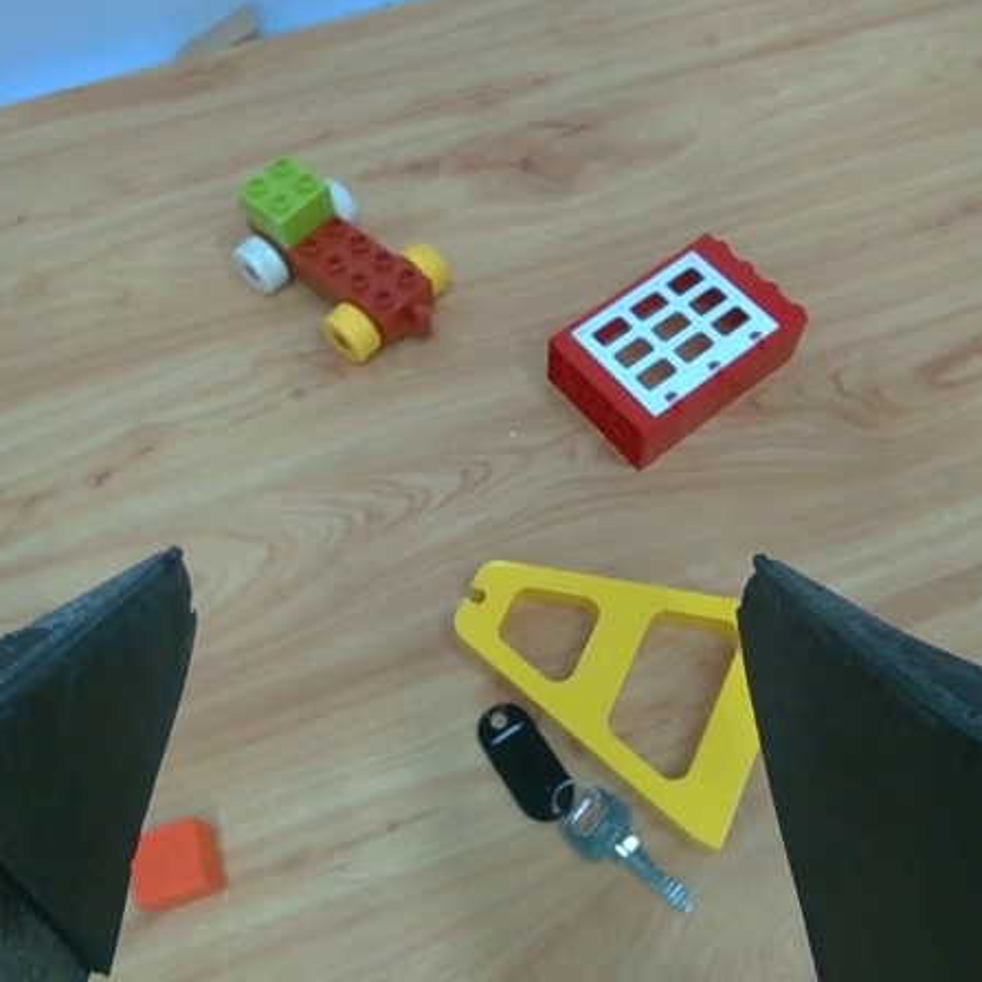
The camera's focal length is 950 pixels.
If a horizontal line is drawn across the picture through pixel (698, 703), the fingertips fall above it.
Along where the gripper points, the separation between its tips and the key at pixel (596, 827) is 35 mm.
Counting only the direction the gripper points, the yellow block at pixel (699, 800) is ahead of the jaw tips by 39 mm.
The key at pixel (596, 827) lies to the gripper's right.
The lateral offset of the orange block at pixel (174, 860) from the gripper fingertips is 104 mm left.
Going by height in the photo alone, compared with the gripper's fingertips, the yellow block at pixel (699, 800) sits lower.
